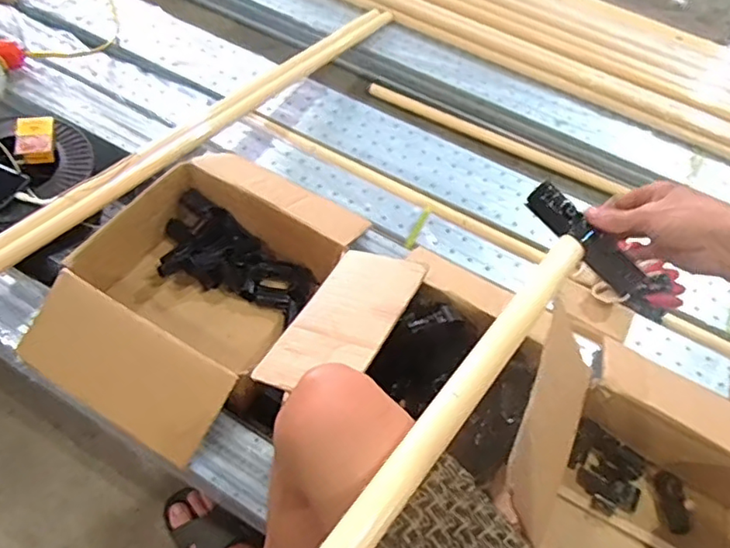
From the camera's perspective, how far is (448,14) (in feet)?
4.906

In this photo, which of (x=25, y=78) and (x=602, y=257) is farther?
(x=25, y=78)

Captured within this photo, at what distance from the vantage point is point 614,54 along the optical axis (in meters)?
1.460

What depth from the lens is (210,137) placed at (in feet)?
3.798

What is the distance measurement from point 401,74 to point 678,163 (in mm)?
652

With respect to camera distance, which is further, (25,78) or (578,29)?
(578,29)

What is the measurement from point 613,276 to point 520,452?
0.228 meters

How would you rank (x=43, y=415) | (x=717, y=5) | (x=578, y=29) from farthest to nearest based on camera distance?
(x=717, y=5) → (x=578, y=29) → (x=43, y=415)

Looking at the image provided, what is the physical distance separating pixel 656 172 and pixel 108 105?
3.783 feet

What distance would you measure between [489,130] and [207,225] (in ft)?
2.514

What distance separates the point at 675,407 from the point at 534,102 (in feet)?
2.644

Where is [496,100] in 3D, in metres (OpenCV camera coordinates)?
(0.301, -0.402, 1.398)

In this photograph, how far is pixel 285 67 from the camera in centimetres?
130.2

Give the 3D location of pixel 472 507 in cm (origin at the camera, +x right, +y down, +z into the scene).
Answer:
(7.6, 16.8, 43.3)

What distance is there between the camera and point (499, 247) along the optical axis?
113.4 centimetres

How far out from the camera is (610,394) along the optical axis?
0.865 metres

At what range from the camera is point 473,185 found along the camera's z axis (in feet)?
3.979

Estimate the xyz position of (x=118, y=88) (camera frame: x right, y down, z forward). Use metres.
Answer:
(-0.523, -0.394, 1.215)

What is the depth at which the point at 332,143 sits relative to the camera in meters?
1.226

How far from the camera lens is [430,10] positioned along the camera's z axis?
150.2 cm

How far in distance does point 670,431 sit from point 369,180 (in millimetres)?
666

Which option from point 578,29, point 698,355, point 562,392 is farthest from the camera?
point 578,29

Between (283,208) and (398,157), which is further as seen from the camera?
(398,157)
